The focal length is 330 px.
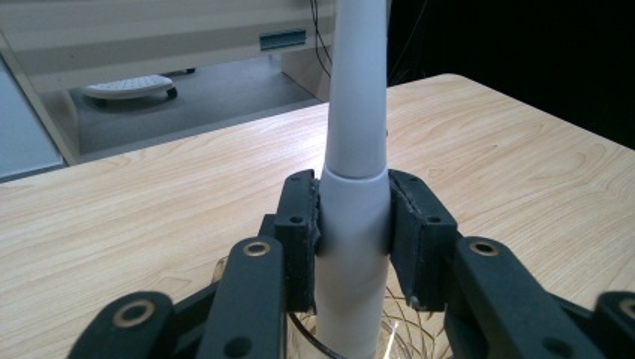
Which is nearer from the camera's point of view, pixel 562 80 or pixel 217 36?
pixel 562 80

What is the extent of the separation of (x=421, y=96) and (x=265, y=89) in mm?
1424

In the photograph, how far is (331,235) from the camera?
0.092 meters

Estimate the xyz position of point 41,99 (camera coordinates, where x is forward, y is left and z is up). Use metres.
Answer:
(1.021, 0.877, 0.255)

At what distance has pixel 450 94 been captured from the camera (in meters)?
0.471

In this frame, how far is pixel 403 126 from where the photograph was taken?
397 millimetres

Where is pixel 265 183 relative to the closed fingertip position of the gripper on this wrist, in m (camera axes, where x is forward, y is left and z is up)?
(0.195, 0.059, 0.004)

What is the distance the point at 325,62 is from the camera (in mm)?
1572

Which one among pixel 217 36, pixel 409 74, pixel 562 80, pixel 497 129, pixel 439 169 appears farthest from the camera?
pixel 409 74

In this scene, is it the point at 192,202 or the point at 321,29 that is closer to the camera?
the point at 192,202

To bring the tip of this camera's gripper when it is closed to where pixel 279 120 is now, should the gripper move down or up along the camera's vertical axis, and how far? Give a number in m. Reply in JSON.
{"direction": "up", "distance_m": 0.081}

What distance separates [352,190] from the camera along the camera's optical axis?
8.9cm

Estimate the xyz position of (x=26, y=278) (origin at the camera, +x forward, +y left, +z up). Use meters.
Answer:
(0.223, 0.201, -0.069)

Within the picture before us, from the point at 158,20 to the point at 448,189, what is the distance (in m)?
1.139

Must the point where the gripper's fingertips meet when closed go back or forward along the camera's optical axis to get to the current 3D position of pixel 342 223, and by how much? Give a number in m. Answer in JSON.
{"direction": "back", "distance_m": 0.023}

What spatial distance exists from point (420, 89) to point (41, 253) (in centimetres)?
47.5

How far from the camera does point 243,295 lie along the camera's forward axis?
57mm

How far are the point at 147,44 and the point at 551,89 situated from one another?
130.1 centimetres

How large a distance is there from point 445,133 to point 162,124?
137.7 centimetres

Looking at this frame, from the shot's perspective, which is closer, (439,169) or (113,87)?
(439,169)

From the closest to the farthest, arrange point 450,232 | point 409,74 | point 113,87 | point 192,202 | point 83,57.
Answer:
point 450,232, point 192,202, point 83,57, point 409,74, point 113,87

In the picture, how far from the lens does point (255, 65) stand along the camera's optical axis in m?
2.032

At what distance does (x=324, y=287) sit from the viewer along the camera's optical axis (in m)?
0.099

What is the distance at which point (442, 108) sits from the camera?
43.7 centimetres

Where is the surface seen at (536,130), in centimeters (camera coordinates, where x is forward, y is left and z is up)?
(40.1, -27.2, 6.1)

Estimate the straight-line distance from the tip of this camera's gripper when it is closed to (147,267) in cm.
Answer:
18.7

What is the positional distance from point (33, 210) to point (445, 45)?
4.385 feet
